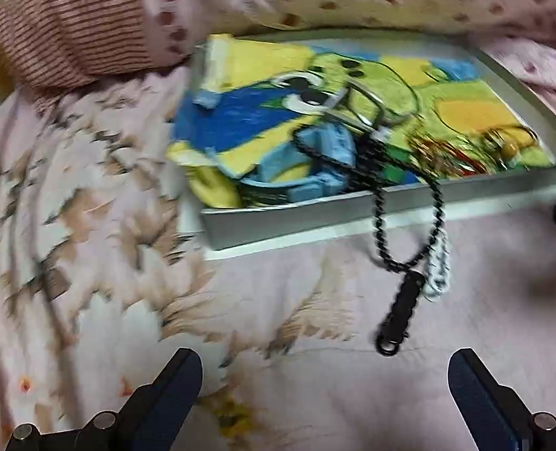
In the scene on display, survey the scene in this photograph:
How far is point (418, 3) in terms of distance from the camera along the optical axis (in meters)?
0.268

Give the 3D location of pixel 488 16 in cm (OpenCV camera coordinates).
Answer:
(23.7, -26.5, 27.3)

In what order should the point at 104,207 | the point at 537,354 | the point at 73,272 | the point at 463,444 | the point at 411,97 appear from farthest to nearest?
the point at 411,97 > the point at 104,207 > the point at 73,272 > the point at 537,354 > the point at 463,444

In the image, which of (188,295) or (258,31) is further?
(258,31)

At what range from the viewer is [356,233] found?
198 mm

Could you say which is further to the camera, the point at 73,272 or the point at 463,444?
the point at 73,272

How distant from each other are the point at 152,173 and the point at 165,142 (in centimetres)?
3.7

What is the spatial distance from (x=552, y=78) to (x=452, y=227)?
35.9cm

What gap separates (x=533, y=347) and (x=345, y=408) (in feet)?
0.395

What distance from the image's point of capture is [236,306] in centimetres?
17.2

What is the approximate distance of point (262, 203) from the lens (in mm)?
200

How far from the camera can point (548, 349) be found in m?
0.134

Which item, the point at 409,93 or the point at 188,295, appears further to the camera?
the point at 409,93

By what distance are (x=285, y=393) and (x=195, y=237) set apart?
0.111 meters

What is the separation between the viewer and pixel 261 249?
195 mm

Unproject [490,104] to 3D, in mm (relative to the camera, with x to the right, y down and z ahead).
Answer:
(235, -148, 297)

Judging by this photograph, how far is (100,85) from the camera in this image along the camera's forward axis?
35.8 cm

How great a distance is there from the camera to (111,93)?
34.1 centimetres

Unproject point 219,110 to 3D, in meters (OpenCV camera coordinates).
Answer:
(-0.056, -0.106, 0.284)

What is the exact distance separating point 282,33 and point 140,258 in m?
0.281

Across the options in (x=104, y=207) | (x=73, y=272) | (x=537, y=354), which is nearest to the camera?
(x=537, y=354)

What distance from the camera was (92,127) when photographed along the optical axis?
0.297 metres

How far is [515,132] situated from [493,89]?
95mm
